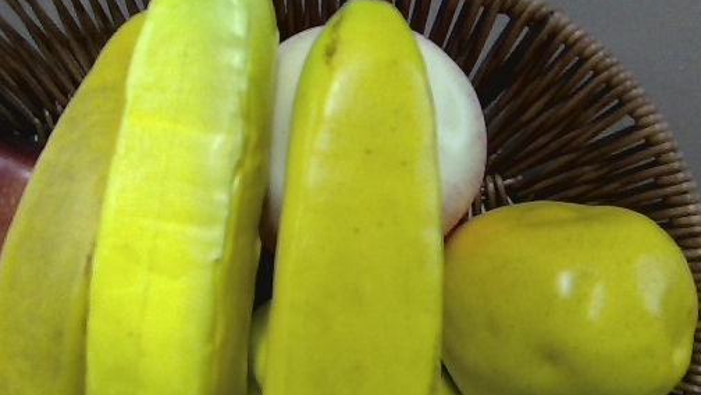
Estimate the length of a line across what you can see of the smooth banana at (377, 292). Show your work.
Physical size ≈ 3.6 cm
Edges: (274, 283), (441, 299)
Size in pixels = √((441 - 274)² + (299 - 283)²) = 168 px
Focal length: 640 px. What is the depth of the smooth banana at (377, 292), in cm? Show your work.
Depth = focal length · physical size / size in pixels = 640 · 3.6 / 168 = 13.7 cm
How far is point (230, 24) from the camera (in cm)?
15.2
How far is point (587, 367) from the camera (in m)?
0.16
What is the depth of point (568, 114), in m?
0.21
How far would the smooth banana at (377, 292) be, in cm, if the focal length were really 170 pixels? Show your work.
Depth = focal length · physical size / size in pixels = 170 · 3.6 / 168 = 3.6 cm
